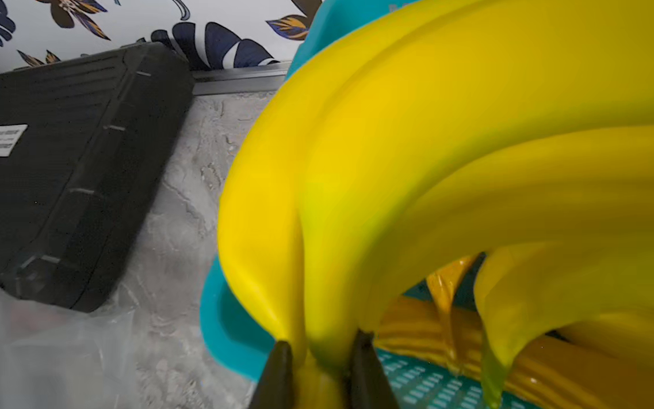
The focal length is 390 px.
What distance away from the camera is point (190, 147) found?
0.443 metres

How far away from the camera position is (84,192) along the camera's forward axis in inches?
14.10

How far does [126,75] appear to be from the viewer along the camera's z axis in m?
0.404

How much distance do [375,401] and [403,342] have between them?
0.565 ft

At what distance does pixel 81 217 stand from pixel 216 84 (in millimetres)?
209

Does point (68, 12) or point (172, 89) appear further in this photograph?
point (68, 12)

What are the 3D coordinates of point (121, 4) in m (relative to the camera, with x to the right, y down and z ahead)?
(-0.245, -0.222, 0.432)

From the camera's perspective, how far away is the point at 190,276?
1.220 ft

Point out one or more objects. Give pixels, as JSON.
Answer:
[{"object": "banana", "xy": [537, 93]}]

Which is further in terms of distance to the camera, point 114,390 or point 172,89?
point 172,89

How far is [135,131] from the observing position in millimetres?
390

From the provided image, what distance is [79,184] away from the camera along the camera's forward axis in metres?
0.360

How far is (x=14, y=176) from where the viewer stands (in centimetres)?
41.0

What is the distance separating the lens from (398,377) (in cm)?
21.4

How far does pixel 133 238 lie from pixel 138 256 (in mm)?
18

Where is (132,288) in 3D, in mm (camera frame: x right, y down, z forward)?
(-190, 73, 392)

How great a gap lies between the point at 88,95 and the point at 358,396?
0.459 m

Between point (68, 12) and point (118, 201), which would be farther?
point (68, 12)
